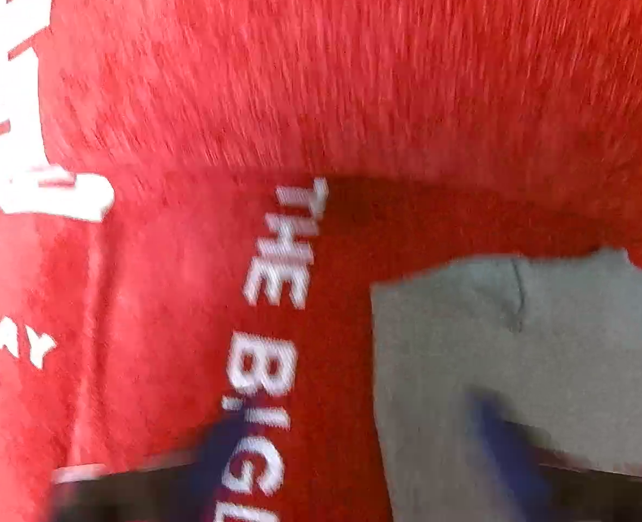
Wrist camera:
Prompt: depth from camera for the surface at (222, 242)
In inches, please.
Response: 8.8 in.

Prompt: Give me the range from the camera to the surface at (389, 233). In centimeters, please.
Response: 21.7 cm.

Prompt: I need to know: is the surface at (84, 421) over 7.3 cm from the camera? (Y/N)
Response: Y.

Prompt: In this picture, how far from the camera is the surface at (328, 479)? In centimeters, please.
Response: 14.6 cm.

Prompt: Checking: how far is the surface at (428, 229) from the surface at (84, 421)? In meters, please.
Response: 0.271 m.

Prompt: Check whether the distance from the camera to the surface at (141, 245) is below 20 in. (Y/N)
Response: Y.

